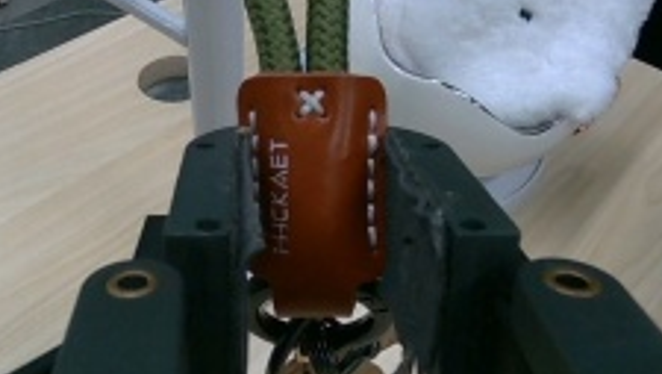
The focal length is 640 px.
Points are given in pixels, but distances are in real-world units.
The estimated distance from the spot at pixel x=572, y=72 to the spot at pixel x=613, y=172 is 4.3 inches.
Along the camera's viewing axis, the spot at pixel x=375, y=145 is 3.7 inches out.
In camera coordinates, the spot at pixel x=613, y=172 has a depth of 15.4 inches.
Along the camera's viewing axis, the spot at pixel x=204, y=334 is 2.9 inches out.
The extra depth of the spot at pixel x=572, y=72 over the spot at pixel x=216, y=369 is 9.0 inches.
